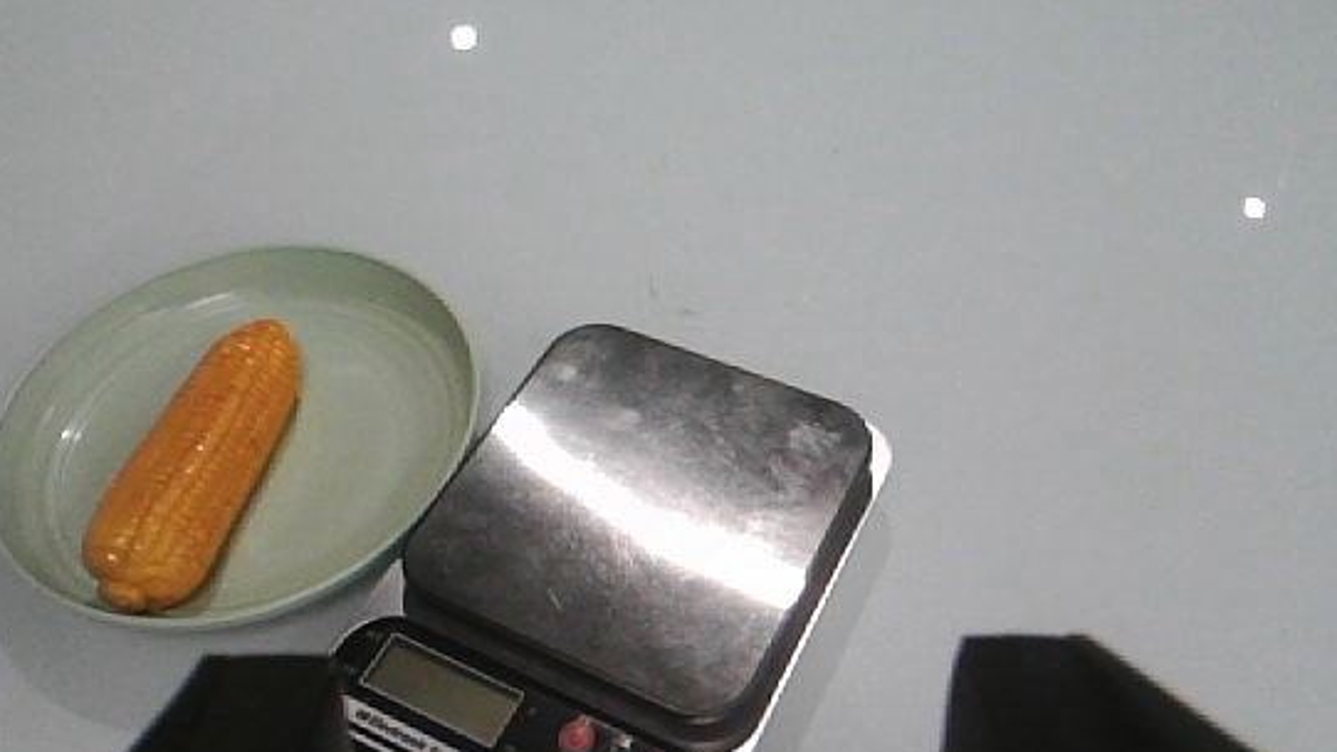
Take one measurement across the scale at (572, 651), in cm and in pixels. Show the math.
Real size ≈ 13.9 cm
Edge pixels: (439, 500), (785, 681)
Apparent size = √((785 - 439)² + (681 - 500)²) = 390 px
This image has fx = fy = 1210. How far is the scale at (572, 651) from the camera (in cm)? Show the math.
Depth = focal length · real size / apparent size = 1210 · 13.9 / 390 = 43.1 cm
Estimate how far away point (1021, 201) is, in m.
0.587
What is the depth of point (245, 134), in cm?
66.6
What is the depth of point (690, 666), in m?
0.393
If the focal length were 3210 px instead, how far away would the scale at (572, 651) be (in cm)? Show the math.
Depth = focal length · real size / apparent size = 3210 · 13.9 / 390 = 114.4 cm
